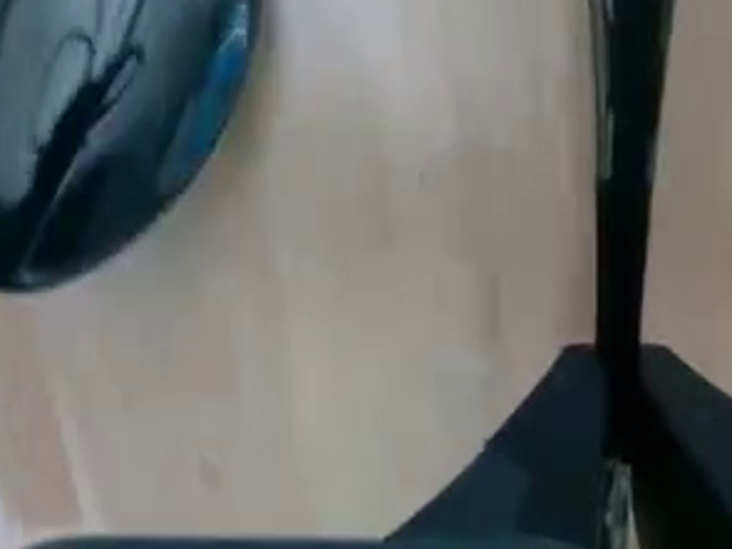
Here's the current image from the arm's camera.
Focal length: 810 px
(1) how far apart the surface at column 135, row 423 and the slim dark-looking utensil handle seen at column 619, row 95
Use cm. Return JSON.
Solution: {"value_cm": 10.3}
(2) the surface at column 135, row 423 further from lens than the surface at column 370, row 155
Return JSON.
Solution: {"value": true}
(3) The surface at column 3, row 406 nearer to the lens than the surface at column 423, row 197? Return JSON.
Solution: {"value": false}
